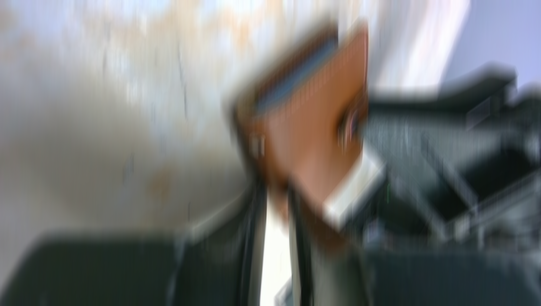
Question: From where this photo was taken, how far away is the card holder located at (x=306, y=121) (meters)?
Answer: 0.127

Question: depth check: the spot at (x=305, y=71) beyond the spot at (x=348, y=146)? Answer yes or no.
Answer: no

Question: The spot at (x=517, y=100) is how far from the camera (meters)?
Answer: 0.181

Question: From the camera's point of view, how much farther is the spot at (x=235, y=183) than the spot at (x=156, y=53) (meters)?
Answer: 0.054

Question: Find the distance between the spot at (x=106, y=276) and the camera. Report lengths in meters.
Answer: 0.030

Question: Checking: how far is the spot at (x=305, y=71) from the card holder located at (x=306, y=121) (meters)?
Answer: 0.023

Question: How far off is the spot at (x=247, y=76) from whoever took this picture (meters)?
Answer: 0.109

